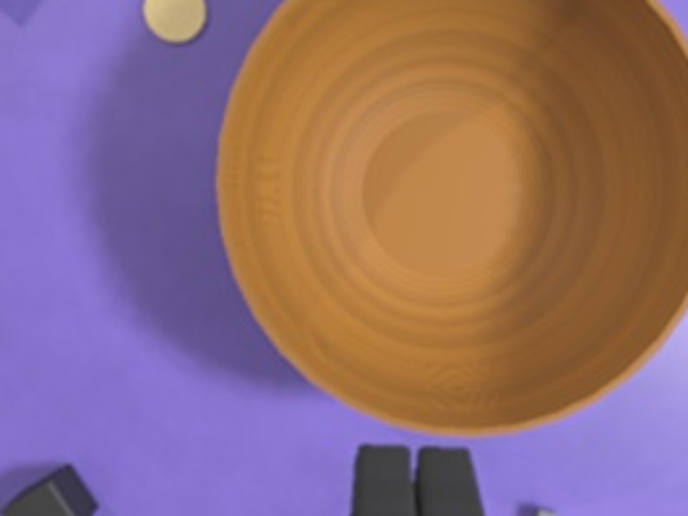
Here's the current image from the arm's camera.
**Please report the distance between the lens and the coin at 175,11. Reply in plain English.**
Around 26.7 cm.

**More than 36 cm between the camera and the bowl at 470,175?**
No.

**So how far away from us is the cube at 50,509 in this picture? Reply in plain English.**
Its depth is about 25.3 cm.

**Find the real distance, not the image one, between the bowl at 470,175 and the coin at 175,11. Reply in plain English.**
Close to 13.5 cm.

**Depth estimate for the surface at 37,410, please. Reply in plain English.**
It's about 27.4 cm away.

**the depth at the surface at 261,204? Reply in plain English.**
The depth is 23.8 cm.

